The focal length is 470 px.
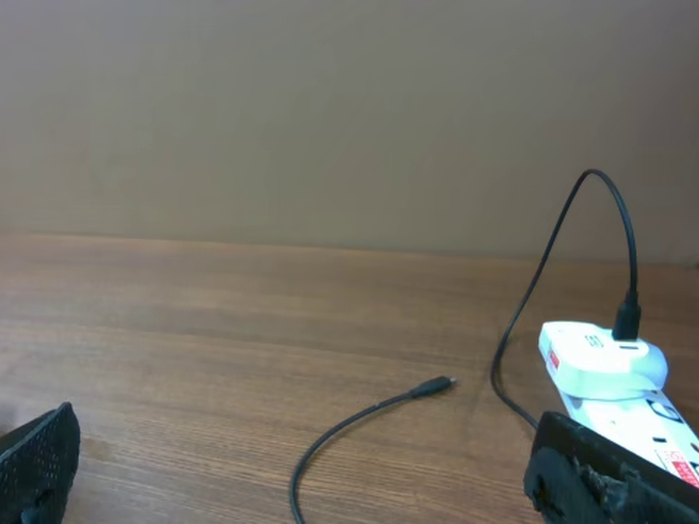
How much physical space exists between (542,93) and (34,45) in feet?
2.104

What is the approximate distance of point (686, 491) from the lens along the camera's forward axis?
68 millimetres

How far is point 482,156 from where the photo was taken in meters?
0.573

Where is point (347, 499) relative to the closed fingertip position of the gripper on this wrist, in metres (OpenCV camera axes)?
(0.007, 0.113, 0.198)

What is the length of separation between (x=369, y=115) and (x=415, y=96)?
0.058 meters

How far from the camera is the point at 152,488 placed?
0.968ft

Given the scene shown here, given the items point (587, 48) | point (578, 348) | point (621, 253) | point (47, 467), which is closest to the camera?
point (47, 467)

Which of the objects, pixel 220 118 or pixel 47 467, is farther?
pixel 220 118

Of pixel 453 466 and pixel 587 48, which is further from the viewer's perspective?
pixel 587 48

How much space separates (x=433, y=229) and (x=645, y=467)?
555 millimetres

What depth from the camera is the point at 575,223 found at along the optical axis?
0.592 metres

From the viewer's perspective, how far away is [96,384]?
15.20 inches

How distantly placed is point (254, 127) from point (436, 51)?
23.5cm

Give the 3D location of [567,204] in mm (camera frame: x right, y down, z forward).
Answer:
(255, -68, 581)

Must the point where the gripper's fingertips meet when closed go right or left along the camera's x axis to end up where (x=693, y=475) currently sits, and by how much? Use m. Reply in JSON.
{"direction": "right", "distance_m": 0.204}

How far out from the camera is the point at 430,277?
0.566 m

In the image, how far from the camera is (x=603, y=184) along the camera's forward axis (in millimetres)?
569

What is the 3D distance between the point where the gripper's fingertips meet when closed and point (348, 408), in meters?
0.282

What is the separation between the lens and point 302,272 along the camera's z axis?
0.576m

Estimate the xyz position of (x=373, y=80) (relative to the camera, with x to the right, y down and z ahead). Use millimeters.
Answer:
(27, -211, 552)

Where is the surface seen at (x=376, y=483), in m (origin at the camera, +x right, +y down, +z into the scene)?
(0.017, 0.142, 0.304)

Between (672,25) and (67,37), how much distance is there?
0.692m

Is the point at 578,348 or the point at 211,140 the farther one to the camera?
the point at 211,140

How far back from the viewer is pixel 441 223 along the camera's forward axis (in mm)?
615

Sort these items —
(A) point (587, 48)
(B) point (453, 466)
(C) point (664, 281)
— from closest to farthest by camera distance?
(B) point (453, 466)
(A) point (587, 48)
(C) point (664, 281)

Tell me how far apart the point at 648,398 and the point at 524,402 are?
79mm

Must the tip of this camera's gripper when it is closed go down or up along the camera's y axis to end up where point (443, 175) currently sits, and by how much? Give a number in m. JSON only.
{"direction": "up", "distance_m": 0.140}
